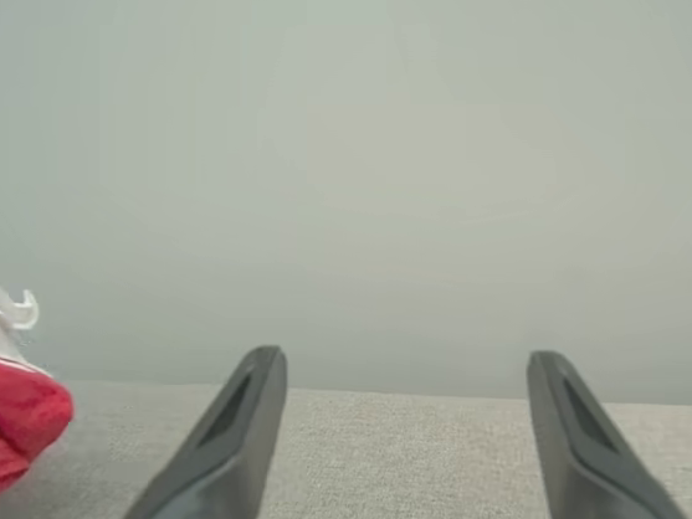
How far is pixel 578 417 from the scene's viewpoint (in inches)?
3.48

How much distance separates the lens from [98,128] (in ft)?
2.086

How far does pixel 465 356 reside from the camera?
1.977ft

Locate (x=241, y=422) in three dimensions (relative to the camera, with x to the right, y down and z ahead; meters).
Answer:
(-0.016, 0.025, 0.090)

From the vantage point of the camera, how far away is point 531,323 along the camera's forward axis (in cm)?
57.0

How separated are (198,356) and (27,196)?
255 mm

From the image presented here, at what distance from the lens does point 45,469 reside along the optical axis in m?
0.353

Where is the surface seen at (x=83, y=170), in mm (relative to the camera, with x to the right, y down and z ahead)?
(-273, -91, 660)

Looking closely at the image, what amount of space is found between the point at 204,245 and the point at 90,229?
13.9 cm

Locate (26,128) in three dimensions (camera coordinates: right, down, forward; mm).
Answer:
(-333, -135, 664)

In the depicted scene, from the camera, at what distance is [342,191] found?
0.580 metres

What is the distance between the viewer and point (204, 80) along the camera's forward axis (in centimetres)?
58.3

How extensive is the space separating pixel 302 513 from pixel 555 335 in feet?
1.154

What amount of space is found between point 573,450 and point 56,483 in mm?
339

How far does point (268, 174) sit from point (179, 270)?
0.519ft

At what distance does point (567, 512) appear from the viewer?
0.080 metres

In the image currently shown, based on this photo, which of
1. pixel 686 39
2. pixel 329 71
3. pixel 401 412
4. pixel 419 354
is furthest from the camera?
pixel 419 354

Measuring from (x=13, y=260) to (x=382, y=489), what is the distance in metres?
0.604

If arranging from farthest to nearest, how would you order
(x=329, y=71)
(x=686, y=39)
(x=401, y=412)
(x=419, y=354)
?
1. (x=419, y=354)
2. (x=329, y=71)
3. (x=686, y=39)
4. (x=401, y=412)

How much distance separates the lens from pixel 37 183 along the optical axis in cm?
68.5

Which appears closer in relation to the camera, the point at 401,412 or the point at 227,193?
the point at 401,412

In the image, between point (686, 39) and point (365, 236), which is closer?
point (686, 39)

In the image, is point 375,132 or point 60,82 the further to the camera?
point 60,82
